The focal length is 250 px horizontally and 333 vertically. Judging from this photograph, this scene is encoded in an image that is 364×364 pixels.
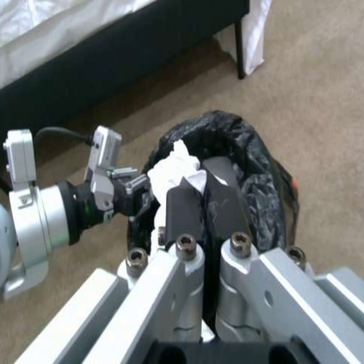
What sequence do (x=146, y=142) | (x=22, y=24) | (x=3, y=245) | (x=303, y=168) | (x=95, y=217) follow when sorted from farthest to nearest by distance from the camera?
(x=146, y=142), (x=303, y=168), (x=22, y=24), (x=95, y=217), (x=3, y=245)

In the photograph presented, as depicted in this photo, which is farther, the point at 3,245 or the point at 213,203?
the point at 3,245

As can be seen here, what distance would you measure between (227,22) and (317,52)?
37.1cm

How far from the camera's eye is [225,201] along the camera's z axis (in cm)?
11.9

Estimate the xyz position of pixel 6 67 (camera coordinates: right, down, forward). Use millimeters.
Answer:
(-487, -239, 666)

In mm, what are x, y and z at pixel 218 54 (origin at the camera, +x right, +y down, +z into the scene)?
(158, -412, 1065)

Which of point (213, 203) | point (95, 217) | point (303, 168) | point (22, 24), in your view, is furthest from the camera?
point (303, 168)

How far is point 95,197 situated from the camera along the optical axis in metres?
0.33

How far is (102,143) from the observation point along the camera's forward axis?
33.8 cm

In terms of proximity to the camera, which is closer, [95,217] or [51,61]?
[95,217]

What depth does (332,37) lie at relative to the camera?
93.5 cm

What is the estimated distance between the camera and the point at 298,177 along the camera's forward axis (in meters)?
0.70

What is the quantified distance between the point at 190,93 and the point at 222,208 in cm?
92.5

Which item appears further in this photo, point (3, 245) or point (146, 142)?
point (146, 142)

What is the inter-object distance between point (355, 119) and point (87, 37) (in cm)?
80.5

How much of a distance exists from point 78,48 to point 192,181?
0.70m

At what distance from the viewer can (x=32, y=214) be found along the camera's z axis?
0.965 ft

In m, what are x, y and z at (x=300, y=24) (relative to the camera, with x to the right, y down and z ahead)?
(0.484, -0.487, 1.020)

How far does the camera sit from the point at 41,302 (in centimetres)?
72.9

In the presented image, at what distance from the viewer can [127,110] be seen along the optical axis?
1050 millimetres

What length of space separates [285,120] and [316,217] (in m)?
0.28

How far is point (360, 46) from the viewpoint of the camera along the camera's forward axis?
34.43 inches

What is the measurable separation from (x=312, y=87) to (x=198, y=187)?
872 mm
